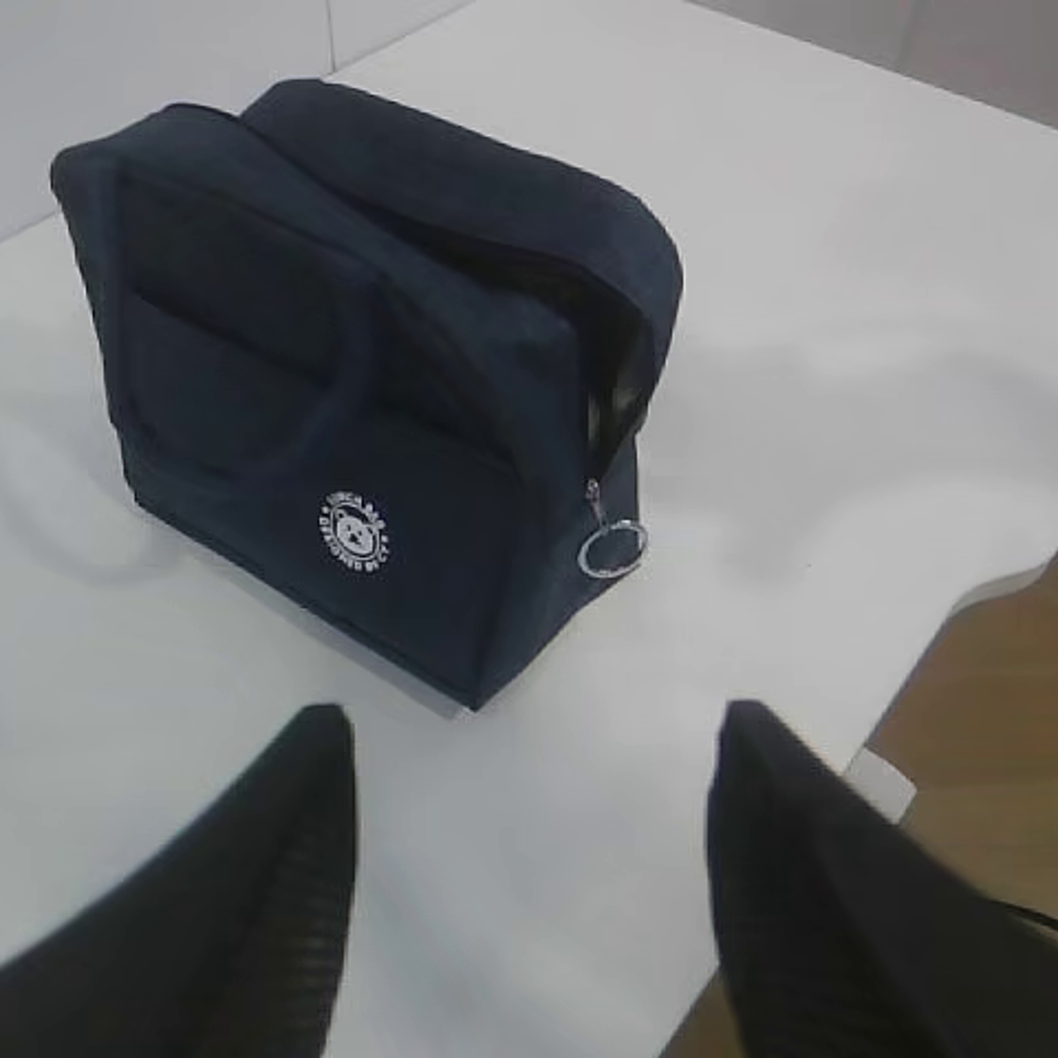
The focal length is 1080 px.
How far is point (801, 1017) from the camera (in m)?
0.088
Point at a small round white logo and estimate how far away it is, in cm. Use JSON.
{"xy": [351, 527], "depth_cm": 42.8}
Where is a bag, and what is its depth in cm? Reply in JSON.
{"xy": [386, 325], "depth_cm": 35.6}
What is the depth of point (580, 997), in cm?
37.0
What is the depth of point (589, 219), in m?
0.381
